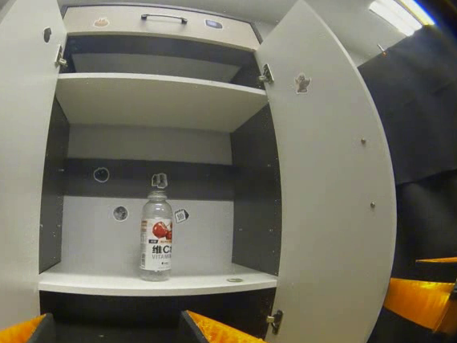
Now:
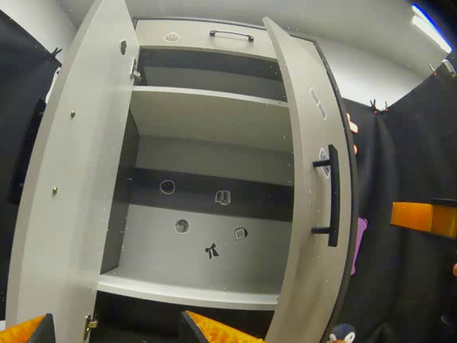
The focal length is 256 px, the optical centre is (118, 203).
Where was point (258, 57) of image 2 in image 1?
[192, 39]
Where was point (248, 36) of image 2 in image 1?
[181, 19]
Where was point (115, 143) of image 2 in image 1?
[38, 134]
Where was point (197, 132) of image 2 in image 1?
[127, 117]
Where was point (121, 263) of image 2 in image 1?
[62, 259]
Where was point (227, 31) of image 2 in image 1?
[159, 15]
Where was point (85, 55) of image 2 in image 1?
[0, 44]
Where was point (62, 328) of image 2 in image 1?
hidden
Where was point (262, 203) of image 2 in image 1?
[201, 184]
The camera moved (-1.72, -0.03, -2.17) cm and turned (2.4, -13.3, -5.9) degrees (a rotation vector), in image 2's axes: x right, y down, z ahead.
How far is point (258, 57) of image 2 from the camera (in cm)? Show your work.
Match in image 1: (192, 39)
Lens distortion: too large to triangulate
Depth by eye ≈ 44.9 cm
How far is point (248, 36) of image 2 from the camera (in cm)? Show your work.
Match in image 1: (181, 19)
Lens distortion: too large to triangulate
Depth by eye ≈ 45.6 cm
